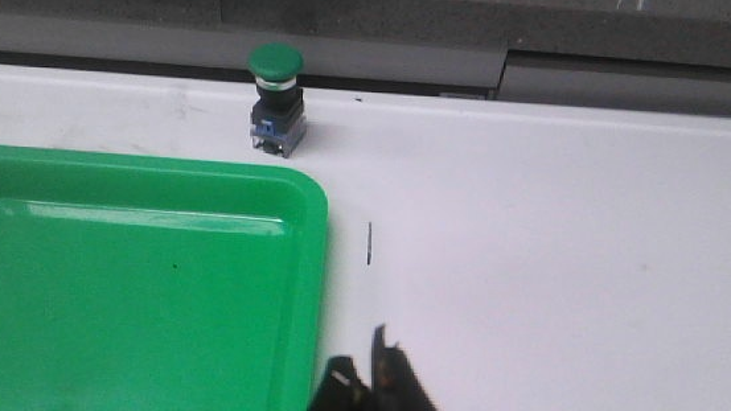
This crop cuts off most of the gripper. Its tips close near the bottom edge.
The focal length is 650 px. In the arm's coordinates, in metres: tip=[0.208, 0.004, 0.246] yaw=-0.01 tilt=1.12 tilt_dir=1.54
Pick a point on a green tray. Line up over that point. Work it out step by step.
Green tray: pixel (130, 298)
Where the gripper would land: below the picture
Error right in the picture ≈ -0.135 m
Error up in the picture ≈ 0.185 m
Picture right, in the arm's axes = (cos(yaw), sin(yaw)) = (cos(-0.01), sin(-0.01)) = (1.000, -0.010)
Picture up, in the arm's axes = (-sin(yaw), cos(yaw)) = (0.010, 1.000)
Move = error right × picture right + error up × picture up = -0.135 × (1.000, -0.010) + 0.185 × (0.010, 1.000) = (-0.133, 0.186) m
Target = tip + move = (0.208, 0.004) + (-0.133, 0.186) = (0.075, 0.190) m
Length of the move = √((-0.133)² + 0.186²) = 0.229 m
Already lined up (within 0.02 m)? 0.229 ≥ 0.02, so no
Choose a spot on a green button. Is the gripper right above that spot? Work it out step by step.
Green button: pixel (274, 62)
Where the gripper would land: below the picture
Error right in the picture ≈ -0.054 m
Error up in the picture ≈ 0.327 m
Picture right, in the arm's axes = (cos(yaw), sin(yaw)) = (cos(-0.01), sin(-0.01)) = (1.000, -0.010)
Picture up, in the arm's axes = (-sin(yaw), cos(yaw)) = (0.010, 1.000)
Move = error right × picture right + error up × picture up = -0.054 × (1.000, -0.010) + 0.327 × (0.010, 1.000) = (-0.051, 0.328) m
Target = tip + move = (0.208, 0.004) + (-0.051, 0.328) = (0.157, 0.332) m
Length of the move = √((-0.051)² + 0.328²) = 0.332 m
Lined up (within 0.02 m)? 0.332 ≥ 0.02, so no
